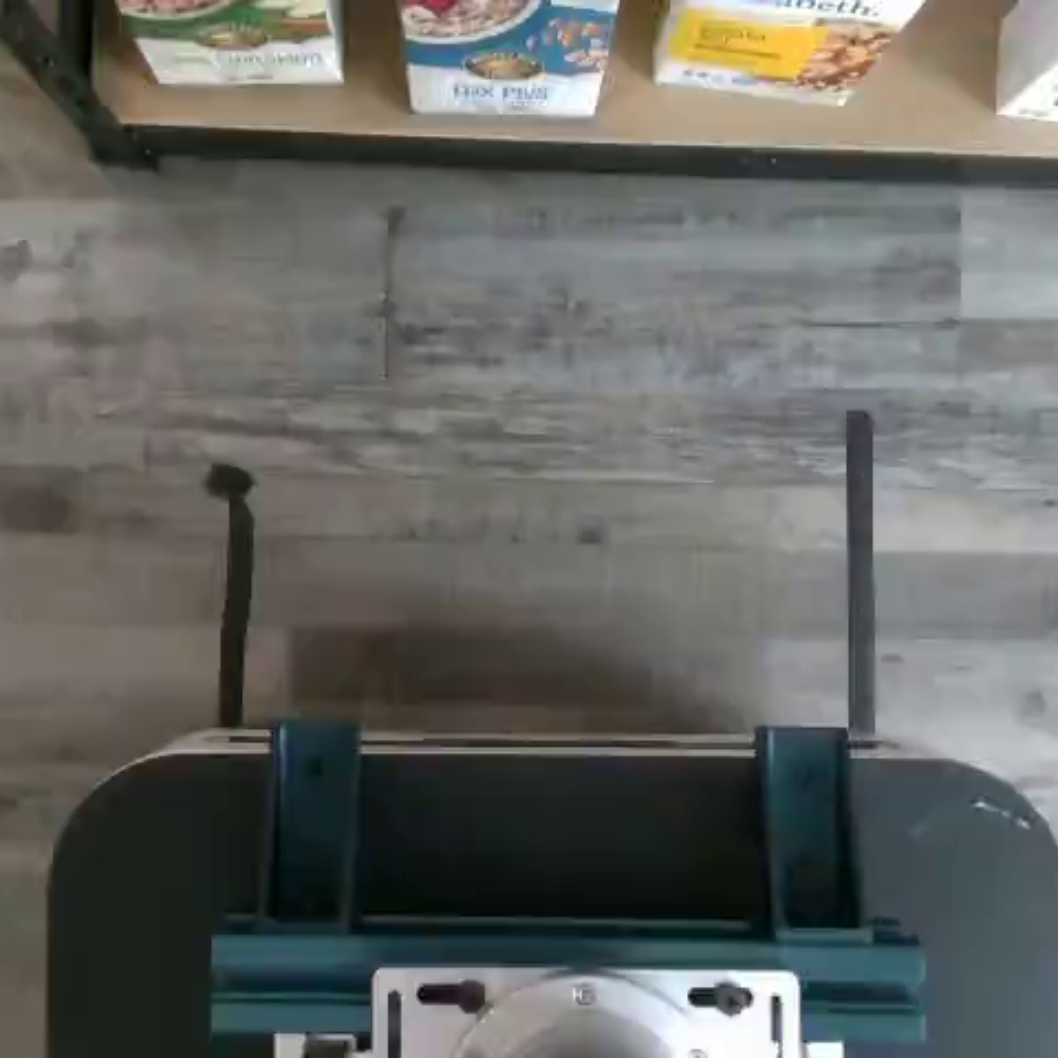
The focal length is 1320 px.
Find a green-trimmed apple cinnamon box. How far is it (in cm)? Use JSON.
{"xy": [199, 42], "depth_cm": 84.0}
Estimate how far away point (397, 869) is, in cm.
66.4
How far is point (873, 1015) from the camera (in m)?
0.598
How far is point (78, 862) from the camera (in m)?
0.672
